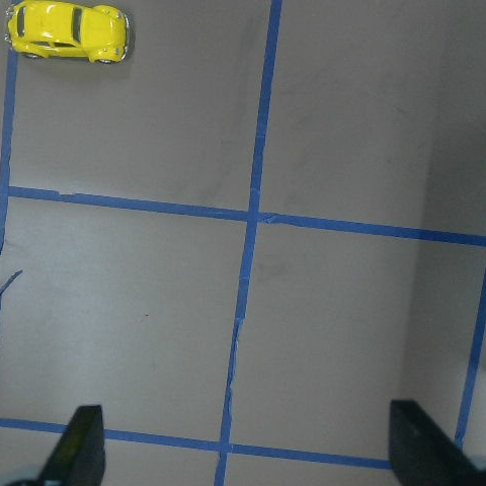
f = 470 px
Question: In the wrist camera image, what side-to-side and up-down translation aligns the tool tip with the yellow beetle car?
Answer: 159 mm to the left, then 221 mm up

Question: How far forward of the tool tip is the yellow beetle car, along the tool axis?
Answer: 272 mm

